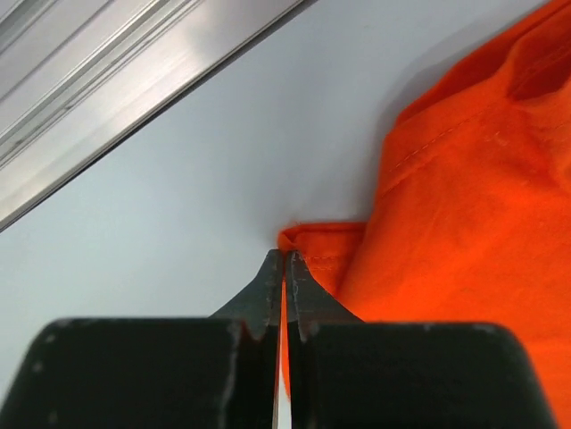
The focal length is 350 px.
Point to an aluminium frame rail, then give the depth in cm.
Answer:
(116,81), 14.3 cm

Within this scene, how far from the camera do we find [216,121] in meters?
0.133

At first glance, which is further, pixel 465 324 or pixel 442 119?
pixel 442 119

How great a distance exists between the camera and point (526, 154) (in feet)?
0.436

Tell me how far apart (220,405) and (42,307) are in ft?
0.615

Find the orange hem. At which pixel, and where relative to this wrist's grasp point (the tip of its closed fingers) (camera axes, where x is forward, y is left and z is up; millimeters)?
(307,239), offset (4, -10, 9)

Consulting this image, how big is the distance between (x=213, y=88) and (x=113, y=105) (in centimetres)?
5.2

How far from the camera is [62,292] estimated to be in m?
0.168

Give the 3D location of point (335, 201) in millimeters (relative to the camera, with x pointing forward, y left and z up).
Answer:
(149, -20, 8)

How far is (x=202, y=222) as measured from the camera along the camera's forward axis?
153 mm

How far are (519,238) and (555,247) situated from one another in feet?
0.063

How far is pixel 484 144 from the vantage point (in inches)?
5.17

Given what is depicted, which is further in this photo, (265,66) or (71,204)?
(71,204)

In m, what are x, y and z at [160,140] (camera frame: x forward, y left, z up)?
(0.136, 0.051, 0.031)

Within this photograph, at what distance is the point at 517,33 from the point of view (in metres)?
0.117

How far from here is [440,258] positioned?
0.150 metres

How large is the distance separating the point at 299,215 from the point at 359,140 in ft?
0.133

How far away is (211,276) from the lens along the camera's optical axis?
0.546 feet

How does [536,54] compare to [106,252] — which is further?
[106,252]
